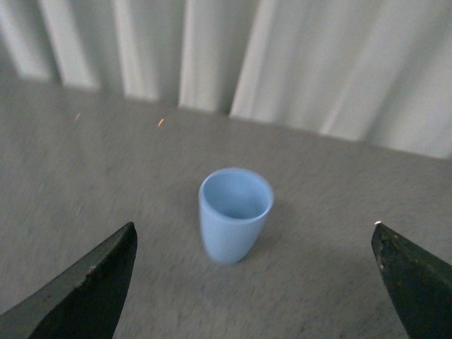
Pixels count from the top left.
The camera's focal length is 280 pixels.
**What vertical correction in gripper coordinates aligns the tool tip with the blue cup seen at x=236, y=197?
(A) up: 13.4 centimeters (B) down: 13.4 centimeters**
B

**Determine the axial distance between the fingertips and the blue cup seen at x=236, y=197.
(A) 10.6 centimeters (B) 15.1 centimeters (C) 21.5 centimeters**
C

